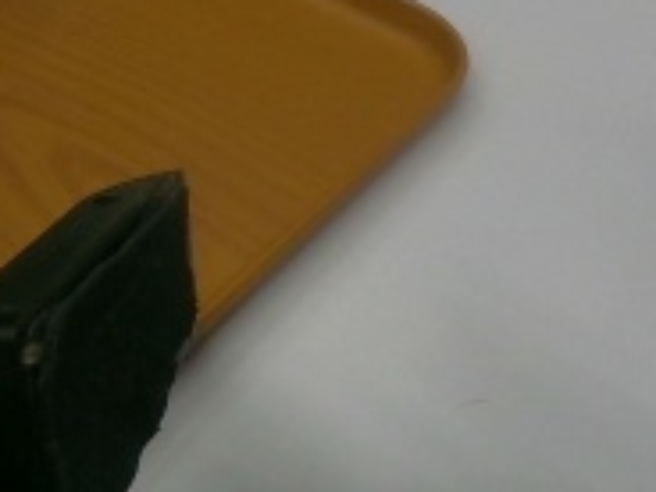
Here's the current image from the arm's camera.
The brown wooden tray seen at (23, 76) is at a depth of 24.0 cm.
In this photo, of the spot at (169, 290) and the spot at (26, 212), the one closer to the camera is the spot at (169, 290).
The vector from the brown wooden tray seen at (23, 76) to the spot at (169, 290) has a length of 17.6 cm.
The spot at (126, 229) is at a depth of 8.2 cm.
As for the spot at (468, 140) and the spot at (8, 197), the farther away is the spot at (468, 140).
